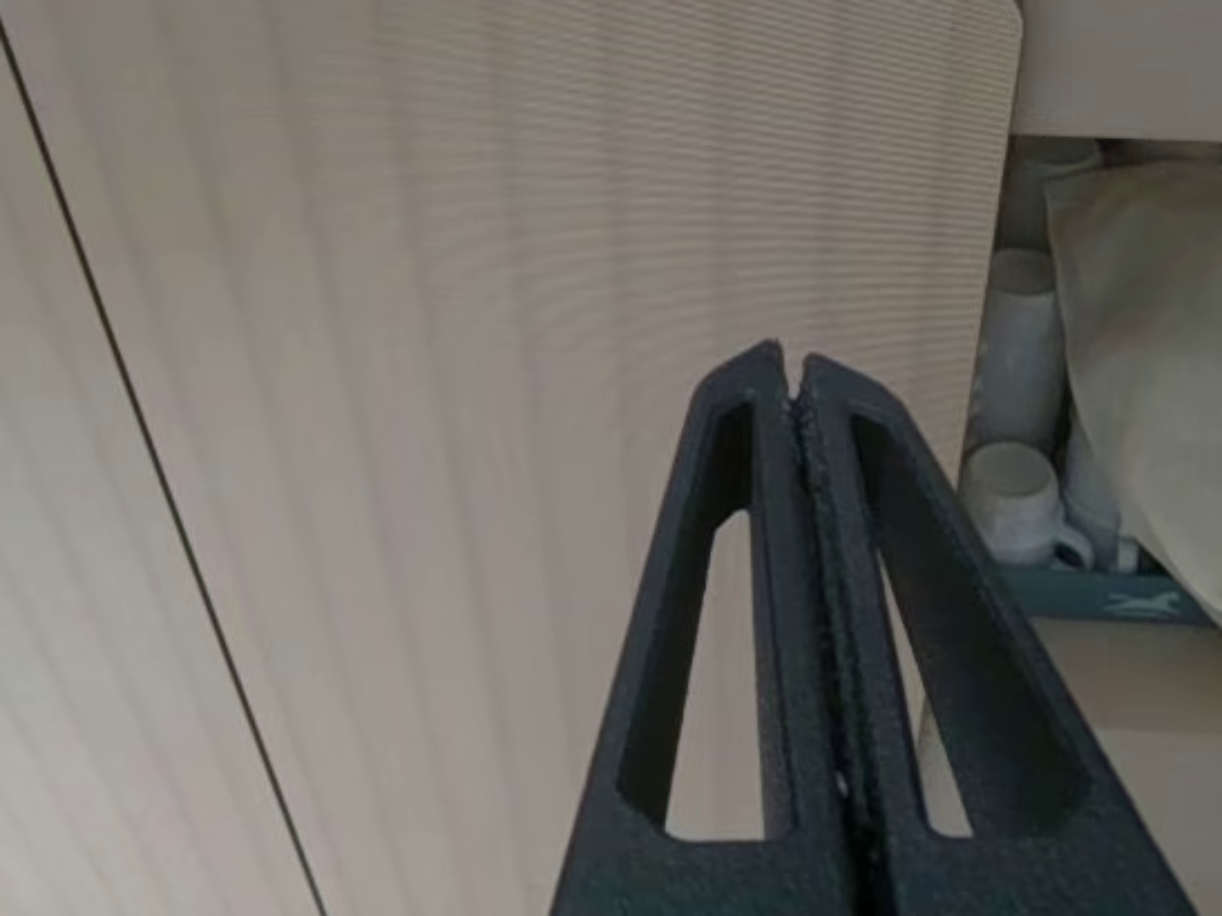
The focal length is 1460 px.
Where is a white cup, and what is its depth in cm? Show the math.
Position in the image: (1008, 474)
Edges: (987, 446), (1048, 565)
Apparent size = sqrt((1048 - 987)**2 + (565 - 446)**2) = 134 px
True size ~ 8.1 cm
Depth = focal length * true size / apparent size = 1460 * 8.1 / 134 = 88.3 cm
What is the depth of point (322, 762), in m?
0.927
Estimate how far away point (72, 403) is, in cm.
73.3
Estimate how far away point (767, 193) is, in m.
0.604
